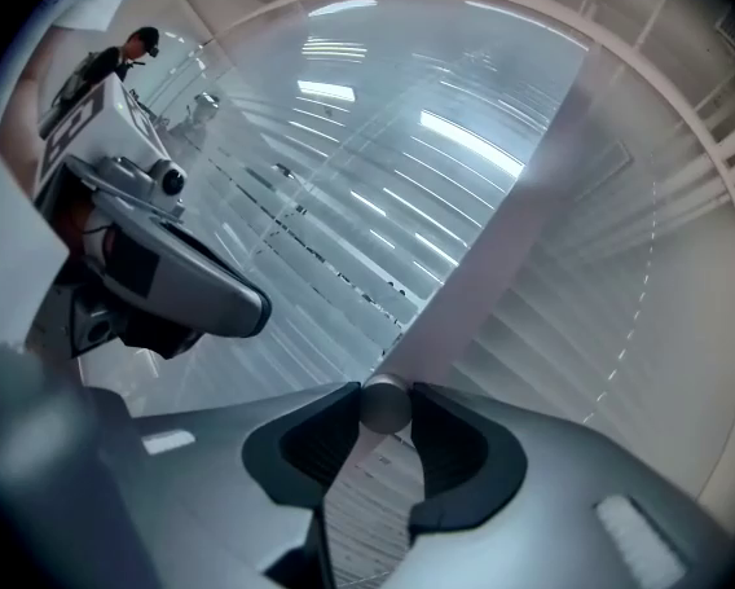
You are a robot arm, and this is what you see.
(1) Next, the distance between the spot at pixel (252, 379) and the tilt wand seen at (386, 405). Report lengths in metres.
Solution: 0.162 m.
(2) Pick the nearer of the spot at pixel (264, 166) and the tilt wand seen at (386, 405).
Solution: The tilt wand seen at (386, 405).
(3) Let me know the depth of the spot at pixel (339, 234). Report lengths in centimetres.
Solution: 16.3 cm.
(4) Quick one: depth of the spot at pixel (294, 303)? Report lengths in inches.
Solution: 6.6 in.
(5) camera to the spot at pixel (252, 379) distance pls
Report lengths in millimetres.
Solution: 190 mm.
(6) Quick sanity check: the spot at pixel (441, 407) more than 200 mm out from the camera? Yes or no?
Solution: No.
